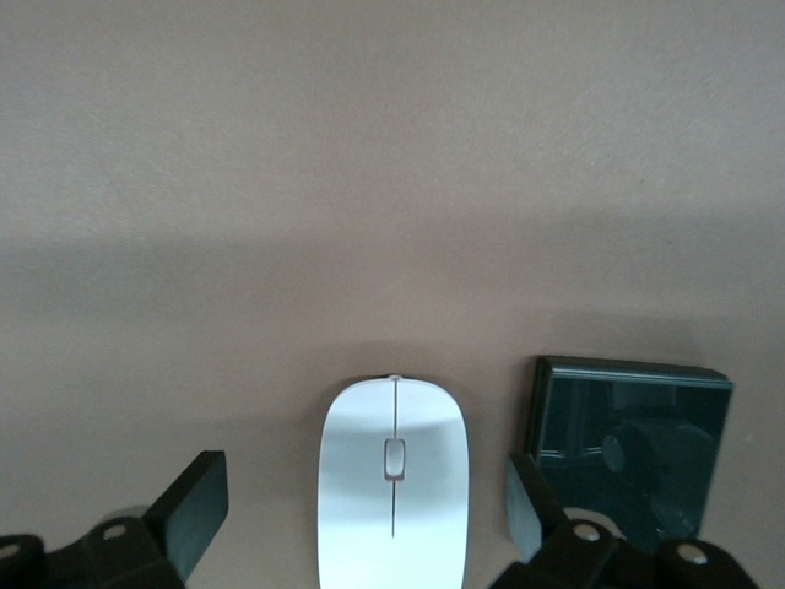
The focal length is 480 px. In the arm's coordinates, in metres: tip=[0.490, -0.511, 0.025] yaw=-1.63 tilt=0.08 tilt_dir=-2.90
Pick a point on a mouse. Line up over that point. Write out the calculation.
Mouse: at (393, 484)
Going straight down, the gripper lands at: (366, 474)
Error right in the picture: about 0.009 m
Error up in the picture: about -0.003 m
Picture right, in the arm's axes = (cos(yaw), sin(yaw)) = (cos(-1.63), sin(-1.63)) = (-0.059, -0.998)
Picture up, in the arm's axes = (-sin(yaw), cos(yaw)) = (0.998, -0.059)
Move = error right * picture right + error up * picture up = 0.009 * (-0.059, -0.998) + (-0.003) * (0.998, -0.059) = (-0.004, -0.009) m
New position = tip + move = (0.490, -0.511) + (-0.004, -0.009) = (0.486, -0.520) m
Distance to move = sqrt((-0.004)^2 + (-0.009)^2) = 0.010 m
Lined up before moving (within 0.02 m)? 0.010 < 0.02, so yes
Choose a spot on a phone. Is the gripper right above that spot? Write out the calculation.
Phone: at (629, 452)
Going straight down, the gripper lands at: (366, 474)
Error right in the picture: about 0.099 m
Error up in the picture: about 0.000 m
Picture right, in the arm's axes = (cos(yaw), sin(yaw)) = (cos(-1.63), sin(-1.63)) = (-0.059, -0.998)
Picture up, in the arm's axes = (-sin(yaw), cos(yaw)) = (0.998, -0.059)
Move = error right * picture right + error up * picture up = 0.099 * (-0.059, -0.998) + 0.000 * (0.998, -0.059) = (-0.006, -0.099) m
New position = tip + move = (0.490, -0.511) + (-0.006, -0.099) = (0.484, -0.610) m
Distance to move = sqrt((-0.006)^2 + (-0.099)^2) = 0.099 m
Lined up (within 0.02 m)? 0.099 >= 0.02, so no
